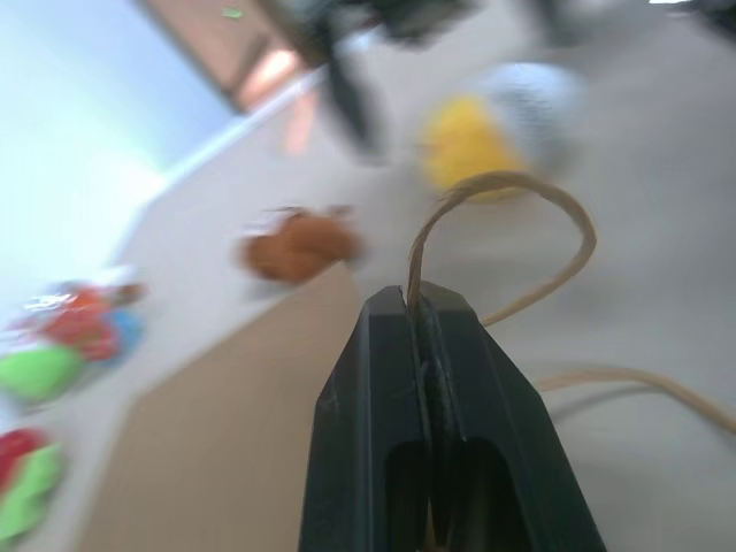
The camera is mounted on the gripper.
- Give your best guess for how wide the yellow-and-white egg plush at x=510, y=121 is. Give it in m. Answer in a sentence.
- For the yellow-and-white egg plush at x=510, y=121, the width is 0.057 meters.
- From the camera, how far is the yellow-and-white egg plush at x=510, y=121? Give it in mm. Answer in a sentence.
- The yellow-and-white egg plush at x=510, y=121 has a depth from the camera of 246 millimeters.
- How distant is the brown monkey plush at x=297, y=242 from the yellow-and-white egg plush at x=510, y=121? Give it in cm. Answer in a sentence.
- Measured in 3D, the distance from the yellow-and-white egg plush at x=510, y=121 to the brown monkey plush at x=297, y=242 is 16.1 centimeters.
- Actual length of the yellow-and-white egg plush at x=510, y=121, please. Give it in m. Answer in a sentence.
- At full length, the yellow-and-white egg plush at x=510, y=121 measures close to 0.086 meters.
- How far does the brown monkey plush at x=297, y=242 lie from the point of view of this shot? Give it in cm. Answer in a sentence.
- The z-distance from the camera to the brown monkey plush at x=297, y=242 is 32.7 centimeters.
